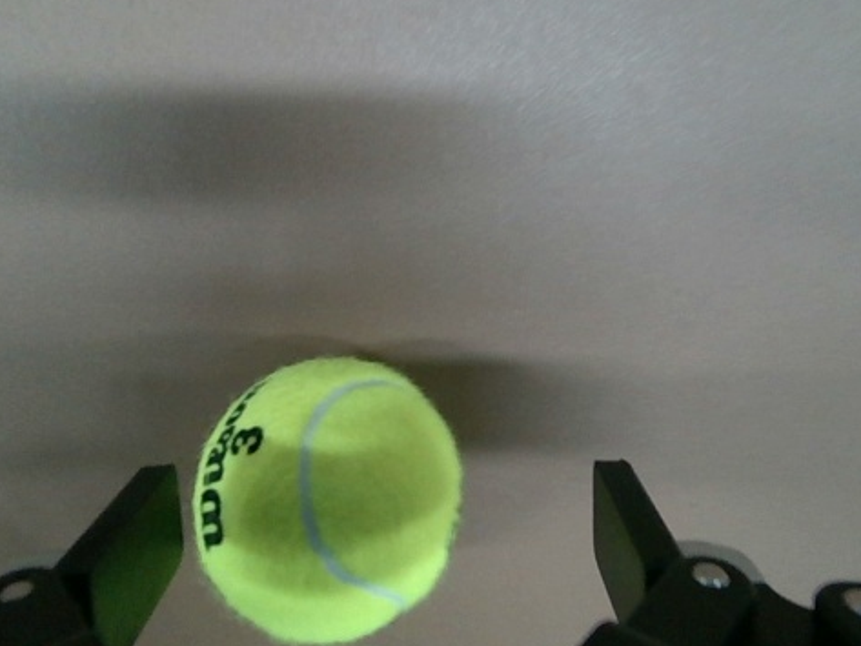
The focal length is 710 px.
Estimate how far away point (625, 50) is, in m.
0.193
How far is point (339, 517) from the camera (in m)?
0.151
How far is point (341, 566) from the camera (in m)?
0.150
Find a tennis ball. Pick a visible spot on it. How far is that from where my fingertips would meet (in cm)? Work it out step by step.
Where the fingertips would meet: pixel (387, 479), depth: about 16.4 cm
Tennis ball: pixel (326, 503), depth: about 15.1 cm
Forward = object depth - fingertip depth = 15.1 - 16.4 = -1.3 cm
Right of the fingertips: about -1.2 cm
Down from the fingertips: about 0.0 cm
Distance = sqrt(forward^2 + right^2 + down^2) = sqrt((-1.3)^2 + (-1.2)^2 + 0.0^2) = 1.8 cm
